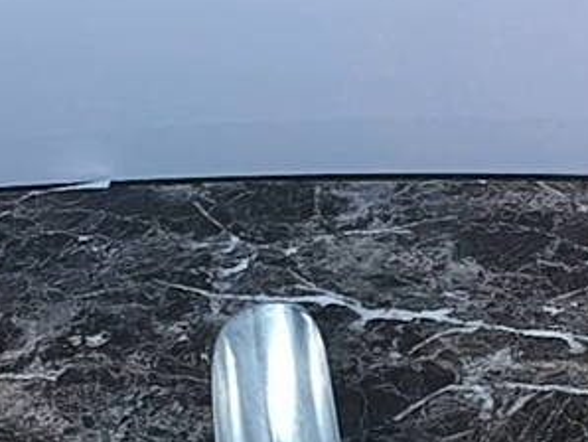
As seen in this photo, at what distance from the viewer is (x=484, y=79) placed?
50.4 cm

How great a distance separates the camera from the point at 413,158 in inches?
21.73

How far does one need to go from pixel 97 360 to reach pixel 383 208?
9.15 inches

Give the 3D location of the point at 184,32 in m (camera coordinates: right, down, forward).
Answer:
(-0.083, -0.145, 0.501)

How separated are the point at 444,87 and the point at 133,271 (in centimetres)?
27.3

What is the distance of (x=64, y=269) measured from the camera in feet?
1.540

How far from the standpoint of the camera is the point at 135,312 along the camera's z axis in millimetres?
429

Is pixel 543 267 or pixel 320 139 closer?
pixel 543 267

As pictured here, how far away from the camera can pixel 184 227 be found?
497 millimetres

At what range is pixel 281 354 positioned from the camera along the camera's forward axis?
1.033 ft

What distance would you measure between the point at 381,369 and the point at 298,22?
0.263 metres

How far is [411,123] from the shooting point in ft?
1.749

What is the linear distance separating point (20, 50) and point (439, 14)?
0.332 meters

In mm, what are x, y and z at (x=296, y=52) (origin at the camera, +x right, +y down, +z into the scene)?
(2, -129, 505)

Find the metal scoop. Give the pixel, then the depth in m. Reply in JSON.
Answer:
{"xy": [277, 417], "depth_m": 0.297}

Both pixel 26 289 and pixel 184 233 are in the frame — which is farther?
pixel 184 233

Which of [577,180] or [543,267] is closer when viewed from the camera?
[543,267]

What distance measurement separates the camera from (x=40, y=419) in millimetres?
363
